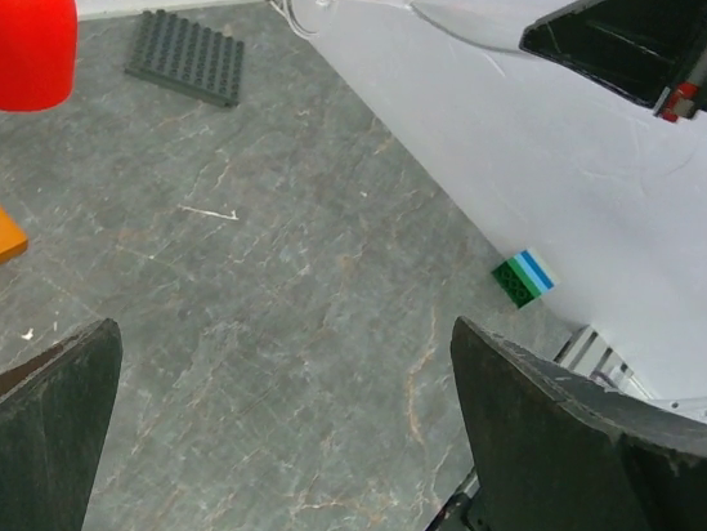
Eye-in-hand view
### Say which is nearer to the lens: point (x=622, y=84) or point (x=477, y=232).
Point (x=622, y=84).

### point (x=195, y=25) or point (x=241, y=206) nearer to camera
Point (x=241, y=206).

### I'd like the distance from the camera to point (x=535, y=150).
31.2 inches.

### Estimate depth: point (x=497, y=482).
4.7 inches.

